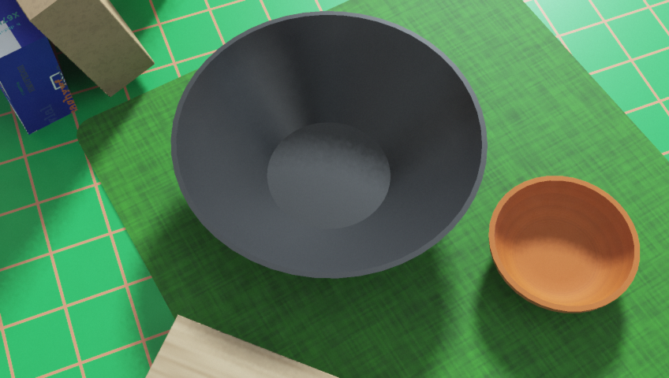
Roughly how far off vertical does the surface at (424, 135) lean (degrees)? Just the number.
48
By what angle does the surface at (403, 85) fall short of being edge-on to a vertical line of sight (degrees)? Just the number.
47
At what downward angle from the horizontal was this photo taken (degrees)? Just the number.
61
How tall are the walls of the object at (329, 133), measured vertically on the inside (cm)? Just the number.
4.3
